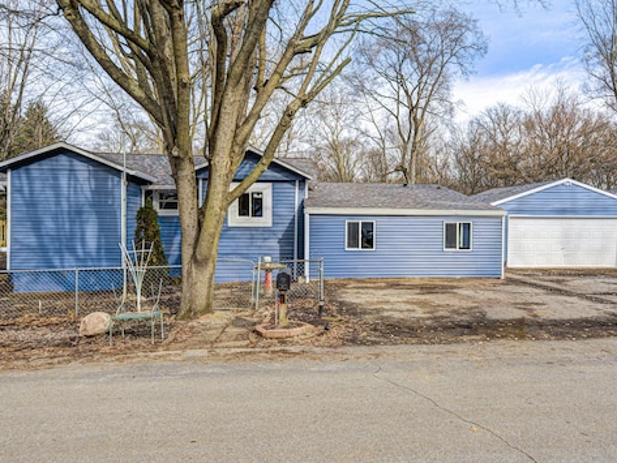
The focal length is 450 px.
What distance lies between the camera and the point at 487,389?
4968 mm

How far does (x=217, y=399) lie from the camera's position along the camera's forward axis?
4.70m

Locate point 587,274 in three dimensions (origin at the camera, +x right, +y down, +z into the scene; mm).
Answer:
(10776, 1657, 17097)

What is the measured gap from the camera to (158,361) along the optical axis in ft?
20.2

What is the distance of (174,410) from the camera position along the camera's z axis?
442 cm

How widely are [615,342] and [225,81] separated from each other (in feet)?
26.5

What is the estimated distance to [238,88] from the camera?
27.2 ft

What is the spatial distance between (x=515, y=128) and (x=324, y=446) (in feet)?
121

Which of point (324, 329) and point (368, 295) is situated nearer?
point (324, 329)

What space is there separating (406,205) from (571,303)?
6.49 meters

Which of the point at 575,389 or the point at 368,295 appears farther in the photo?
the point at 368,295

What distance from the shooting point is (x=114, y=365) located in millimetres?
5987

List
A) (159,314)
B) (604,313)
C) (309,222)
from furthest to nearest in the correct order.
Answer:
(309,222) > (604,313) > (159,314)

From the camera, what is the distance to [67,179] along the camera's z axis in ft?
43.8

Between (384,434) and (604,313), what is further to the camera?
(604,313)

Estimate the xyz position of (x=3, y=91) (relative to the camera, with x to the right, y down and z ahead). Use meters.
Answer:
(-12.88, -5.90, 18.93)

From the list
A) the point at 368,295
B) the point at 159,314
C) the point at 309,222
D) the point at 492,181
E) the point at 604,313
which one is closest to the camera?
the point at 159,314

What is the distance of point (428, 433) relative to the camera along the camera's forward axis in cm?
384

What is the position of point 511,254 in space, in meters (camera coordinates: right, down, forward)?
(8.76, 1.01, 19.10)

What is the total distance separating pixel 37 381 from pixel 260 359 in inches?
106

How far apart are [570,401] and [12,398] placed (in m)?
5.84

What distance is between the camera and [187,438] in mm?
3783

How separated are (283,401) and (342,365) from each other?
146cm
